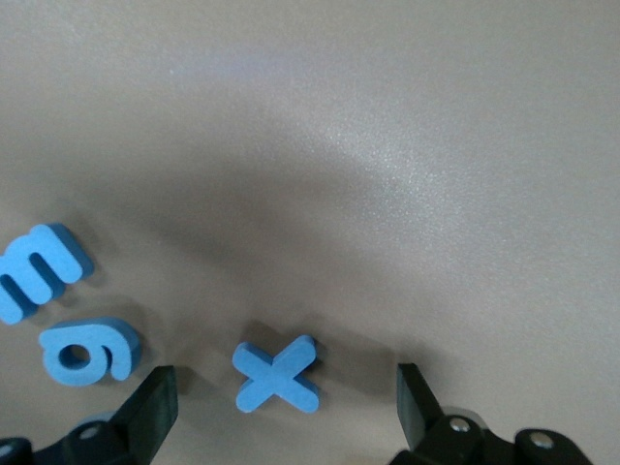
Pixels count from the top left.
1. Which side of the gripper, left or right, faces toward the blue letter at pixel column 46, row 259 in the camera image?
left
2. Looking from the camera, where would a wedge on the blue cross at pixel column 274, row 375 stop it from drifting sideways into the blue letter, left or right?
left
3. If you crop this photo from the bottom edge upward, is the blue cross the last of the two to be cut away, compared with the blue letter?
no
4. If the photo is trimmed a little at a time from the bottom, which of the blue letter or the blue cross gets cut off first?
the blue cross
